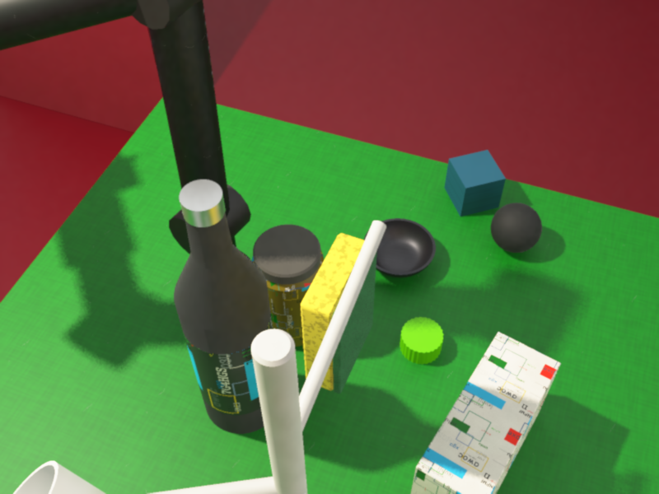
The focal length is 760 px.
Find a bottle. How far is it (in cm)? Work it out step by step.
Location: (221, 311)
Endpoints: (178, 312), (268, 299)
Size in pixels = √((268 - 178)² + (312 - 299)²) = 91 px
Actual size ≈ 7.2 cm
Distance from the camera = focal length · actual size / size in pixels = 760 · 7.2 / 91 = 60.1 cm
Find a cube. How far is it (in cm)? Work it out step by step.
Location: (474, 183)
Endpoints: (445, 190), (503, 175)
Size in pixels = √((503 - 445)² + (190 - 175)²) = 60 px
Actual size ≈ 7.4 cm
Distance from the camera = focal length · actual size / size in pixels = 760 · 7.4 / 60 = 93.7 cm
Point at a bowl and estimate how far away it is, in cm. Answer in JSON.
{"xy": [404, 249], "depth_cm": 87.9}
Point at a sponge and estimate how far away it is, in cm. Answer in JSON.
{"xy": [325, 308], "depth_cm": 50.4}
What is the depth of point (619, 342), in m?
0.803
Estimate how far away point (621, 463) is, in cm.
72.0
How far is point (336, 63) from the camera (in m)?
2.369
